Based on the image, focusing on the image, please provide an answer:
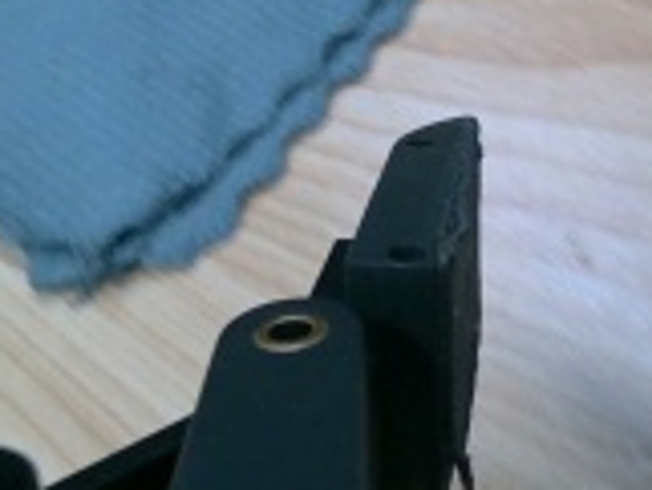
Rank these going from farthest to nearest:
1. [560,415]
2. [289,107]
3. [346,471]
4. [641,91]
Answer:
[289,107] → [641,91] → [560,415] → [346,471]

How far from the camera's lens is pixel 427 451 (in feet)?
0.262

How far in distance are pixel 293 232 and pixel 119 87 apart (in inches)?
2.18

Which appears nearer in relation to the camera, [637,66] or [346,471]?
[346,471]

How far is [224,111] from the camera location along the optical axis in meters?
0.179

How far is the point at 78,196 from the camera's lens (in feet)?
0.573

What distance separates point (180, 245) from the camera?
0.166 m

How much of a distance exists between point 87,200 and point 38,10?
2.44 inches

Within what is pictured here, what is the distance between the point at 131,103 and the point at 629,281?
10.6cm

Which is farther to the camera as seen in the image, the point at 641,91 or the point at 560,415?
the point at 641,91

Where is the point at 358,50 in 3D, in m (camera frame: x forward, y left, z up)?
(0.179, -0.007, 0.039)

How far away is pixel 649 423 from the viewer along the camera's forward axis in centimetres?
12.4

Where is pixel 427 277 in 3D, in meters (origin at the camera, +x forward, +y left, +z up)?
(0.074, -0.008, -0.003)

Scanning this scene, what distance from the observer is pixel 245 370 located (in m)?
0.070

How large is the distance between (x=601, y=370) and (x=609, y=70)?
0.060m

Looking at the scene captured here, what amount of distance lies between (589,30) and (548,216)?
0.043 m

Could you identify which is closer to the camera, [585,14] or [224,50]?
[585,14]

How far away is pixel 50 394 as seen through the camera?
0.159m

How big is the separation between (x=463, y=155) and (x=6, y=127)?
0.415 ft

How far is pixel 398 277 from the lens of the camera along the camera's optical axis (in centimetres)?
7.5

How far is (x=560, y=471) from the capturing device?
0.125 meters

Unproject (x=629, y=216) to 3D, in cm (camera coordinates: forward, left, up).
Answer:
(14.1, -5.0, 0.4)

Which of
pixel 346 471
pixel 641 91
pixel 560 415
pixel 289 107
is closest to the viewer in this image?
pixel 346 471
